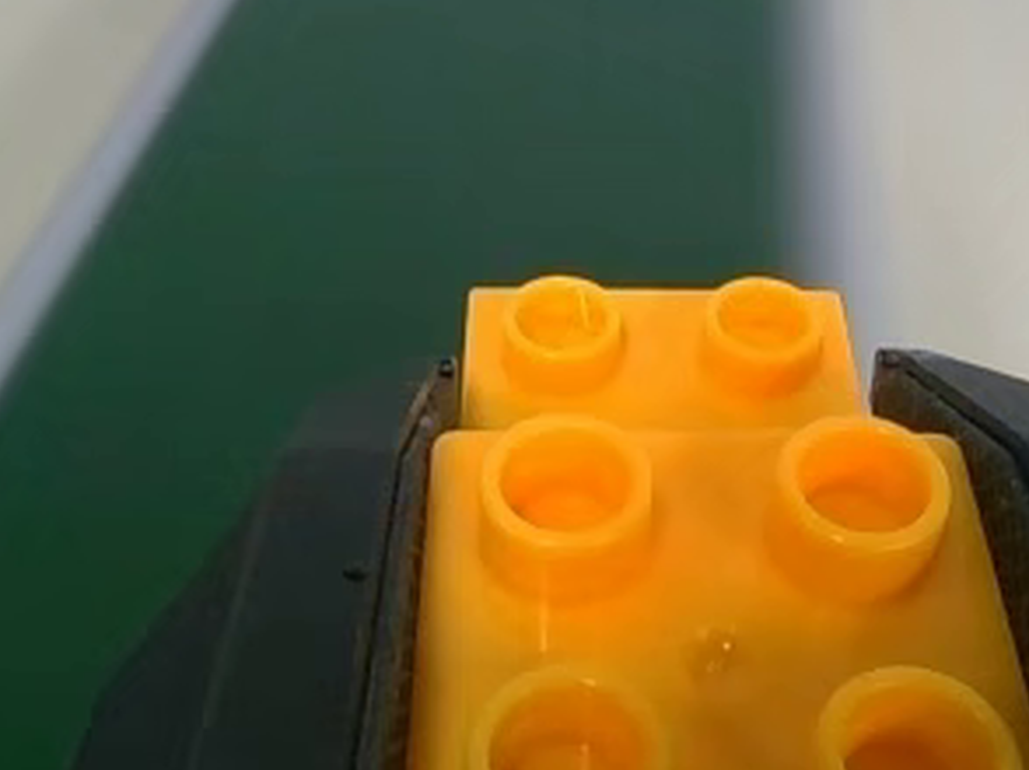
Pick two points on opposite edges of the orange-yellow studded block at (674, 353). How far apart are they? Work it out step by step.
True size ≈ 2.7 cm
Edge pixels: (467, 353), (848, 353)
Size in the image = 848 - 467 = 381 px
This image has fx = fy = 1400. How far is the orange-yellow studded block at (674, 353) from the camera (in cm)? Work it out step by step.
Depth = focal length × true size / size in the image = 1400 × 2.7 / 381 = 9.9 cm
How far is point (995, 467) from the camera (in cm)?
8.1
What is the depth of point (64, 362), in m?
0.139
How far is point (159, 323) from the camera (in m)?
0.146
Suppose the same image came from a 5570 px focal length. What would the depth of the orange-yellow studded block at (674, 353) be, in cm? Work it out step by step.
Depth = focal length × true size / size in the image = 5570 × 2.7 / 381 = 39.5 cm
